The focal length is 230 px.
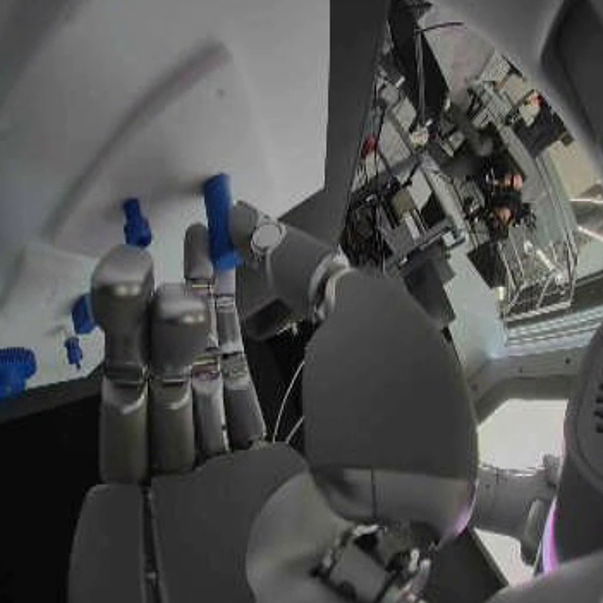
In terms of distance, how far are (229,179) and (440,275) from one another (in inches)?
58.29

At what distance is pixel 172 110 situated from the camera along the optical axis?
0.072 meters

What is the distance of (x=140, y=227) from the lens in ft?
0.294

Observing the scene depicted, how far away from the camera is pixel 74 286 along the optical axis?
0.107 meters

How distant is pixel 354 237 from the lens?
1.251 metres

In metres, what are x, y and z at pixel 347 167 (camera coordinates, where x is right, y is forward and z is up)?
(0.050, 0.222, 0.109)

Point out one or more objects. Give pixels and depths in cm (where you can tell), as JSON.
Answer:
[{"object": "gear", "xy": [4, 371]}, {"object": "blue peg", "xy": [219, 219], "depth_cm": 11.9}]

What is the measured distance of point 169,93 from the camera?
0.222 ft

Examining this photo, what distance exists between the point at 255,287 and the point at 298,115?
0.322m

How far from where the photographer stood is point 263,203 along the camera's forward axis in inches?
7.53

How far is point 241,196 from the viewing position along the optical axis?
16.1 centimetres

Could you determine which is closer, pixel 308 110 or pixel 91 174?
pixel 91 174

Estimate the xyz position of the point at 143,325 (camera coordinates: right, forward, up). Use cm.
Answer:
(-4.9, 6.1, -0.6)

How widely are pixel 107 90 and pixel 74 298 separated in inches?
5.13

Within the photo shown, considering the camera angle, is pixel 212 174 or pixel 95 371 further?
pixel 95 371

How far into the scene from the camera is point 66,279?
9.7 cm

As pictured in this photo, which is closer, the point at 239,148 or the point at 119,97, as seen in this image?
the point at 119,97

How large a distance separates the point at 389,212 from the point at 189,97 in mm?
1368
